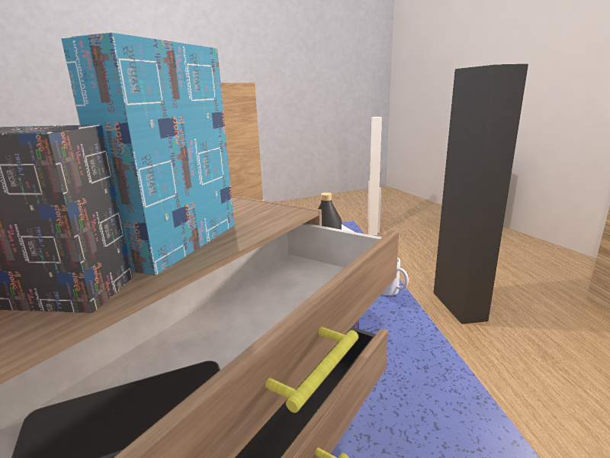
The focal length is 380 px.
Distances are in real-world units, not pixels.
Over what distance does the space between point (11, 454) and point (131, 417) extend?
0.288 feet

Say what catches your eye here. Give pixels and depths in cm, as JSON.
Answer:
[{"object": "phone", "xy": [107, 416], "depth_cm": 31.6}, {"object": "box", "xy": [59, 220], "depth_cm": 30.6}]

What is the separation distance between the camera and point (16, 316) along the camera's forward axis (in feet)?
1.095

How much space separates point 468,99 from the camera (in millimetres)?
2005

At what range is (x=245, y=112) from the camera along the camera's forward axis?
1.052 m

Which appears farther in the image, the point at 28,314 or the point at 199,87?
the point at 199,87

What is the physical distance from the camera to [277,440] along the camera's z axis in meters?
0.490

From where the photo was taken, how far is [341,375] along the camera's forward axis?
0.596 meters

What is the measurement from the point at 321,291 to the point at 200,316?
0.177 m

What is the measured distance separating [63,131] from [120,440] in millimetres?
242

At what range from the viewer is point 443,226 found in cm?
238.4

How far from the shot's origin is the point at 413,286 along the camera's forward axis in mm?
2693

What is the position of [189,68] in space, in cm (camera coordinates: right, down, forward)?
(-12.6, -17.5, 41.9)

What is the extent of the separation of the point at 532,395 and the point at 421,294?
0.947 meters

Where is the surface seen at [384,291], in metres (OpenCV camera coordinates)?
(0.241, 0.190, 1.159)

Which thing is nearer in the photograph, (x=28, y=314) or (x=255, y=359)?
(x=255, y=359)

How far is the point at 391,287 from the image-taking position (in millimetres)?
1151

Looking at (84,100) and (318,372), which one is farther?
(84,100)
